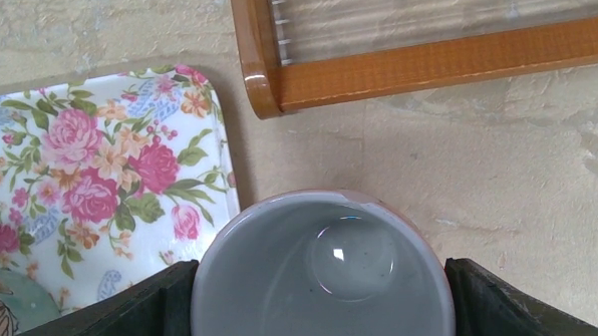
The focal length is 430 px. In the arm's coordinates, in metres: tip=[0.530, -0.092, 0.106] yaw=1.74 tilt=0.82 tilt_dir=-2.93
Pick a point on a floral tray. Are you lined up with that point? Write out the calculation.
Floral tray: at (77, 186)
Going straight down, the gripper lands at: (332, 256)
Offset right in the image ≈ -0.142 m
Offset up in the image ≈ 0.028 m
Image right, in the arm's axes = (cos(yaw), sin(yaw)) = (cos(1.74), sin(1.74)) = (-0.168, 0.986)
Image up, in the arm's axes = (-sin(yaw), cos(yaw)) = (-0.986, -0.168)
Move = offset right × image right + offset up × image up = -0.142 × (-0.168, 0.986) + 0.028 × (-0.986, -0.168) = (-0.004, -0.145) m
New position = tip + move = (0.530, -0.092) + (-0.004, -0.145) = (0.526, -0.237) m
Length of the move = √((-0.004)² + (-0.145)²) = 0.145 m
Lined up (within 0.02 m)? 0.145 ≥ 0.02, so no
